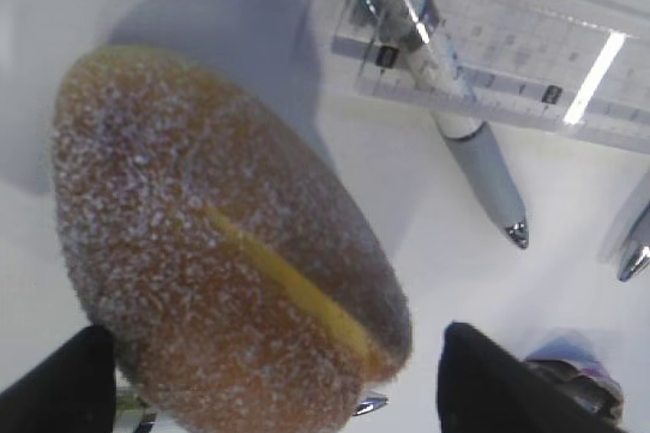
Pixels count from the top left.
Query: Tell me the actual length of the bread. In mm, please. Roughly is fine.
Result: 92mm
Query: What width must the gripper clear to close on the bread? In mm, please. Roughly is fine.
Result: 53mm
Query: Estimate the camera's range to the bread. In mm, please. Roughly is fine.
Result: 103mm
